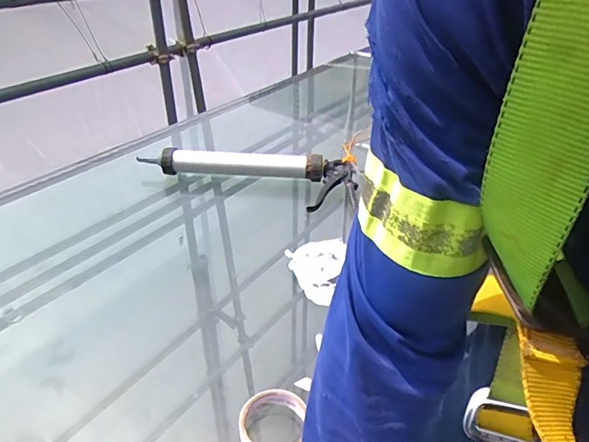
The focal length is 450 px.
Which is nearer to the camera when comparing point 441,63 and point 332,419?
point 441,63

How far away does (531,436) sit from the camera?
33.2 cm

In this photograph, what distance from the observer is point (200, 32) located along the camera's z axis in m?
2.273

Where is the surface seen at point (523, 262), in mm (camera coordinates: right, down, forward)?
(112, 20, 221)

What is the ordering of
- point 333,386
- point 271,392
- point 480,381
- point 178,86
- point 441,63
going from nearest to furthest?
point 441,63
point 333,386
point 480,381
point 271,392
point 178,86

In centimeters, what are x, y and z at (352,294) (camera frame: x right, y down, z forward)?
(4.0, 5.1, 31.5)

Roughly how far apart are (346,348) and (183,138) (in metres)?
1.235

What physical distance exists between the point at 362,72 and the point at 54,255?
1.997m

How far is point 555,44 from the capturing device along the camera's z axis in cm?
17.0

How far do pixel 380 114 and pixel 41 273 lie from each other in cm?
257.2

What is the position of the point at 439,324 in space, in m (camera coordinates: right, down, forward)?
(0.092, 0.066, 0.286)

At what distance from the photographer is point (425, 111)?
0.224m

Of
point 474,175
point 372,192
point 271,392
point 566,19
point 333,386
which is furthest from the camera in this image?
point 271,392

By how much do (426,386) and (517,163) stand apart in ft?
0.602

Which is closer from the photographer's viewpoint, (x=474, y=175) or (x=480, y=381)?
(x=474, y=175)

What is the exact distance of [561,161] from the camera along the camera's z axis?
0.185m

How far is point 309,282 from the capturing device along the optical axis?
2.568 feet

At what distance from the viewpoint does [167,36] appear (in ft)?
6.784

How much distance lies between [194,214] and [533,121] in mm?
2746

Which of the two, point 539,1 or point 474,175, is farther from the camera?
point 474,175

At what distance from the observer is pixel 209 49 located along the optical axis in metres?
2.426

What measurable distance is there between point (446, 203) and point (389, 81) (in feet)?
0.232

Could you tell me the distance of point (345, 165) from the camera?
108.3 centimetres
